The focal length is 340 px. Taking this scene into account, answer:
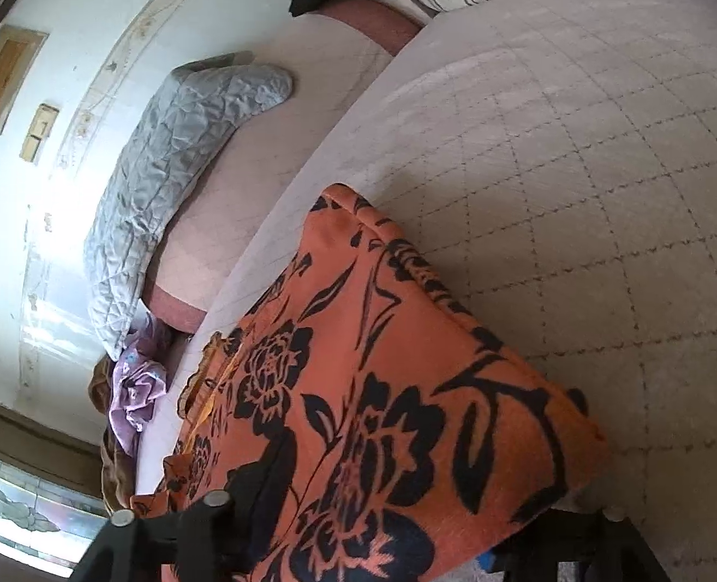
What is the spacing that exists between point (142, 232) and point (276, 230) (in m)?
0.282

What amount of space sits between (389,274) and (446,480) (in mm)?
80

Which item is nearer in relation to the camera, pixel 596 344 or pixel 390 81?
pixel 596 344

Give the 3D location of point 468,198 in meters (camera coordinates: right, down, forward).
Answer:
(0.061, -0.053, 0.176)

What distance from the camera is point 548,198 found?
13.2 cm

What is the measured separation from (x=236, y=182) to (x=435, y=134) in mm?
421

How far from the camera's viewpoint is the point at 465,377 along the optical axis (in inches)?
2.82

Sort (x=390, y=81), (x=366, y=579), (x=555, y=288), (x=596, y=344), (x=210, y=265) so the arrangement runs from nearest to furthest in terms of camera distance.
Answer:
(x=366, y=579) → (x=596, y=344) → (x=555, y=288) → (x=390, y=81) → (x=210, y=265)

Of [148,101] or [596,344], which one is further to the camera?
[148,101]

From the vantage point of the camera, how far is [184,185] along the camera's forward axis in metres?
0.500

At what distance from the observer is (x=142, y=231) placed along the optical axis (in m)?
0.507

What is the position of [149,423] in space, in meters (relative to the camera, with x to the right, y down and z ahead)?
(-0.501, 0.293, 0.635)

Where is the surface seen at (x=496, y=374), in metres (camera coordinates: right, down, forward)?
(0.031, 0.018, 0.068)

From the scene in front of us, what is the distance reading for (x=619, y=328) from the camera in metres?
0.085

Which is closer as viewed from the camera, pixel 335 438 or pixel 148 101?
pixel 335 438

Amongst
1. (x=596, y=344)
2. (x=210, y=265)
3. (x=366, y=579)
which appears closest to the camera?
(x=366, y=579)

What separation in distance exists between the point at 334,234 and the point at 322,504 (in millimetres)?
155

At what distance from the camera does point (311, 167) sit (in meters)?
0.479

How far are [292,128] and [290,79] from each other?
3.71 inches

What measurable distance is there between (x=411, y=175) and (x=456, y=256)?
0.332 ft

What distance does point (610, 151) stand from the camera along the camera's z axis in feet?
0.368

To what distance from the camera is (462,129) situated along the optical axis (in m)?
0.213

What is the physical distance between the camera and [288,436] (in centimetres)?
14.6
